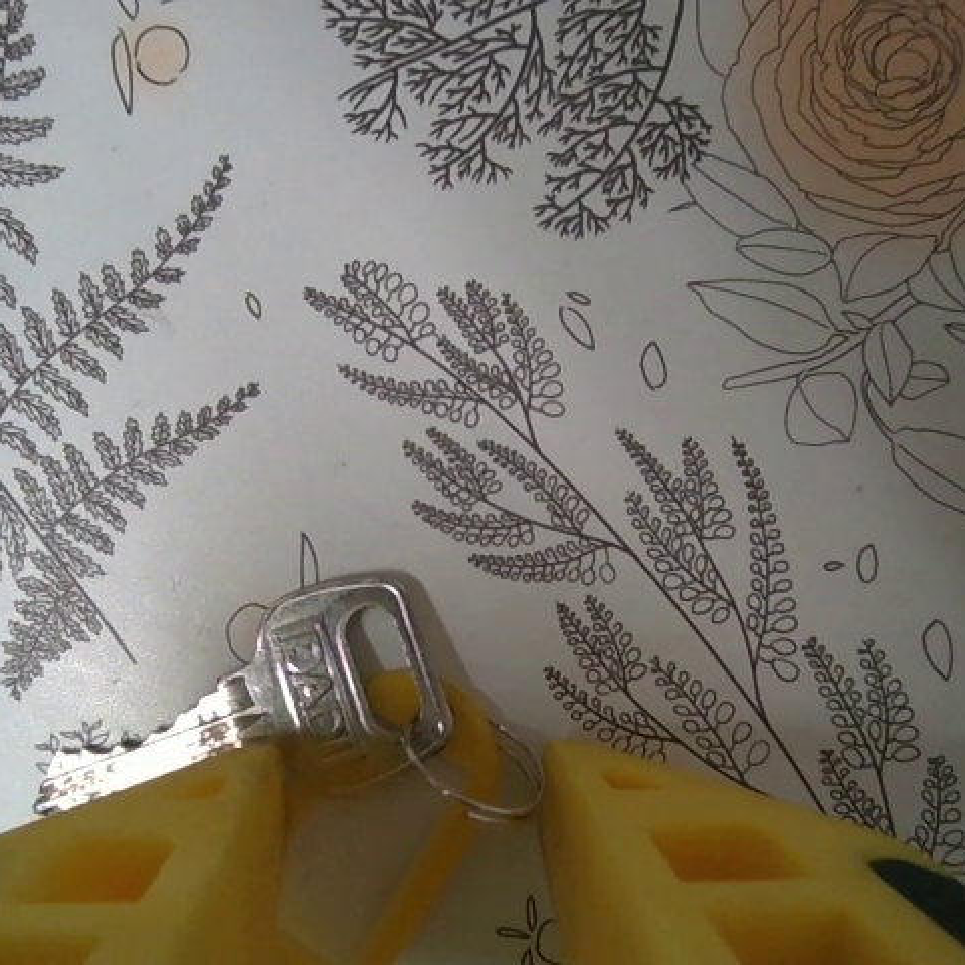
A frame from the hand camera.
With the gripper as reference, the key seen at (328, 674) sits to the left.
